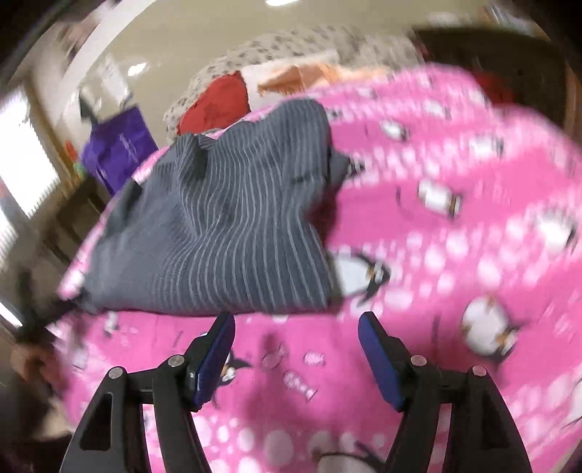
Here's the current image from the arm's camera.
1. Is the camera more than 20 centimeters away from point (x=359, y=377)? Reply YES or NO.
NO
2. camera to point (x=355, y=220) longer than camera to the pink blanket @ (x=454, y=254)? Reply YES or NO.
YES
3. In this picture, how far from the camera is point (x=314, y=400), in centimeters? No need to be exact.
Approx. 11 centimeters
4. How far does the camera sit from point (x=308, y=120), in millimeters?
Approx. 268 millimeters
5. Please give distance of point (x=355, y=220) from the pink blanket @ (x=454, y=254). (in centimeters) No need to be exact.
Approx. 9 centimeters
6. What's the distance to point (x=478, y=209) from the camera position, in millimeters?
Approx. 144 millimeters
